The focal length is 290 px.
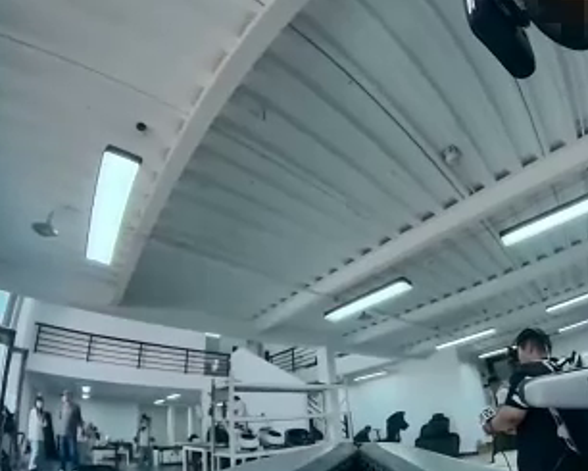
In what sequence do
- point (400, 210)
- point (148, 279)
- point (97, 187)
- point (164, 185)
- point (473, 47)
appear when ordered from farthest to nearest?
point (148, 279) → point (400, 210) → point (164, 185) → point (97, 187) → point (473, 47)

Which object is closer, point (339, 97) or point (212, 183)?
point (339, 97)

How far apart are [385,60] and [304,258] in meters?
1.89

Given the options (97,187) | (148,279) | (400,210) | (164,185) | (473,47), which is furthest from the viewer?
(148,279)

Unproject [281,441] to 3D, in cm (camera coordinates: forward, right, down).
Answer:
(309.7, -25.5, 255.2)

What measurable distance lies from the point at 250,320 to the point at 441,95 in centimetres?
355.4

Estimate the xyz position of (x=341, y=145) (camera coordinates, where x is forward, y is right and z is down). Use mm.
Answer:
(1830, 282, -575)

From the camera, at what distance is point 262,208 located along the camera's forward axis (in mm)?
2309

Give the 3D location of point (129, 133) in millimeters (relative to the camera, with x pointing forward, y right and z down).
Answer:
(1701, -982, -629)

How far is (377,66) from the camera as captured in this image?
1420 mm

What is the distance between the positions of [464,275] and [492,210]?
1.49m

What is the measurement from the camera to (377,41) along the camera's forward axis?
4.322 ft

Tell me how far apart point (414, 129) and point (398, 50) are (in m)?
0.51

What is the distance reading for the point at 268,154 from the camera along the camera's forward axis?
190.2 cm

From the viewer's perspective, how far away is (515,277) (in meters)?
3.02

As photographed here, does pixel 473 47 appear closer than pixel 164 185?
Yes

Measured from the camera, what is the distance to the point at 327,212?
234.6 centimetres

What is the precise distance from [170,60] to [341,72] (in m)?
0.85

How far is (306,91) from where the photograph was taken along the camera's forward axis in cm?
156.0

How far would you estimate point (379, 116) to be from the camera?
65.12 inches

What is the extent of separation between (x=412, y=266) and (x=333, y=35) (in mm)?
2392

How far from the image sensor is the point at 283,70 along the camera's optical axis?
147.0 centimetres

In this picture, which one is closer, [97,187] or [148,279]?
[97,187]
